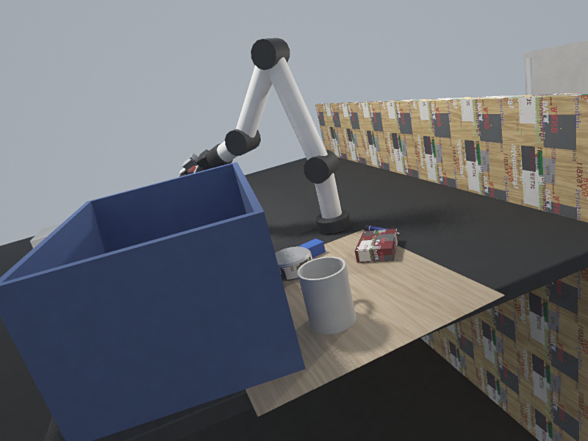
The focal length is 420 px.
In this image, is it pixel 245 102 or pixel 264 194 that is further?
pixel 264 194

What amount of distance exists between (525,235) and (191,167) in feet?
2.62

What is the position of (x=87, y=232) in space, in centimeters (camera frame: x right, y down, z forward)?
(-36.4, 2.1, 73.9)

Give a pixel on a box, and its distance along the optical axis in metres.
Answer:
[377,246], 0.781 metres

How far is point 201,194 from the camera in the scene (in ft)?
2.77

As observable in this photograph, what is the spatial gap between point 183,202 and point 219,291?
394 mm

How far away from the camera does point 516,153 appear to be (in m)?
0.85

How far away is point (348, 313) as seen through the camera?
23.75 inches

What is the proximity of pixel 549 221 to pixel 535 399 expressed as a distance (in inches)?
20.35

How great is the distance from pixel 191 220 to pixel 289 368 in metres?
0.42

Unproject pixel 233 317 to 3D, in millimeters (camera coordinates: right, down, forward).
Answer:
(-73, 116, 502)

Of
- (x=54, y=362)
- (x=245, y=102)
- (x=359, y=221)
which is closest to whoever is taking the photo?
(x=54, y=362)

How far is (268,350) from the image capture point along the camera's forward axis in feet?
1.72

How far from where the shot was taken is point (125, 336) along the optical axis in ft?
1.58

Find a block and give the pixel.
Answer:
(314,247)

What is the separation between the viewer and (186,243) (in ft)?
1.53

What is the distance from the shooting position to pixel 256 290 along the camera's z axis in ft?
1.64

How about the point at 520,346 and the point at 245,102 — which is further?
the point at 520,346

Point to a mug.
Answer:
(327, 295)

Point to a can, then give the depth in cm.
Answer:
(292, 262), 78.2 cm

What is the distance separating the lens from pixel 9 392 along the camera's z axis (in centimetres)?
182.2
